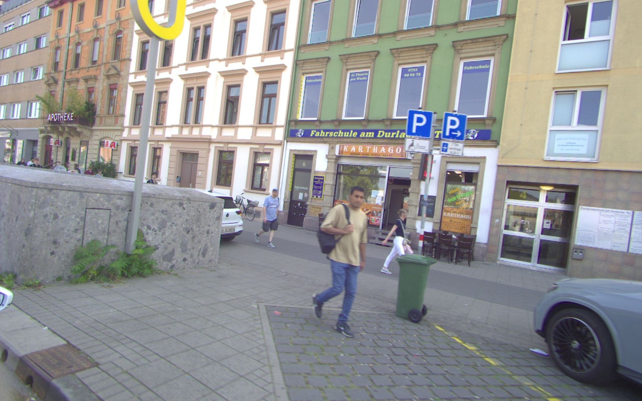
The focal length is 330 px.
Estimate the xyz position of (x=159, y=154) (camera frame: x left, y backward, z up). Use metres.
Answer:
(11.15, -22.64, 3.62)

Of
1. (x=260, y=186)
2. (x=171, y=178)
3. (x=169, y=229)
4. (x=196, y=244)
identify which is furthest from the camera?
(x=171, y=178)

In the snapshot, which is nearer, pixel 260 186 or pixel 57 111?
pixel 260 186

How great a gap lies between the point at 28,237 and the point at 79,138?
1084 inches

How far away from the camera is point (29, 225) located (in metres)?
3.89

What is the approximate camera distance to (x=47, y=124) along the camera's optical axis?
2648cm

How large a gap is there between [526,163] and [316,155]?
8.26m

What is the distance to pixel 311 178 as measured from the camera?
1523cm

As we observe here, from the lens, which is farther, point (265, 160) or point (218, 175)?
point (218, 175)

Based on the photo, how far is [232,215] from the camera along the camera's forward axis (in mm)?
9269

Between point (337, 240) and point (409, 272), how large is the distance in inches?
63.7

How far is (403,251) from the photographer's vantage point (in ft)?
26.4

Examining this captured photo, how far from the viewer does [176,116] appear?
19884 mm

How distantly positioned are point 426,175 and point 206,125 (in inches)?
496

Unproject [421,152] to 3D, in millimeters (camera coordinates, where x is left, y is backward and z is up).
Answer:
(-1614, -5401, 902)

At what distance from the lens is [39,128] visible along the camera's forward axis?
28.9 meters

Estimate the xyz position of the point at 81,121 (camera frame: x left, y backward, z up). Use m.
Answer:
(17.72, -24.30, 6.25)

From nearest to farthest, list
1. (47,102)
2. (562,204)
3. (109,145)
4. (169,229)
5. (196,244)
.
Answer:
(169,229) → (196,244) → (562,204) → (109,145) → (47,102)

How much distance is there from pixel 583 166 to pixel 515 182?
191 centimetres

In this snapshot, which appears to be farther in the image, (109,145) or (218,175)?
(109,145)

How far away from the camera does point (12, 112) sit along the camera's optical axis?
33.6 meters

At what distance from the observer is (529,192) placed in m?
14.5

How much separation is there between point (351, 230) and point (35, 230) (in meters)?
3.78
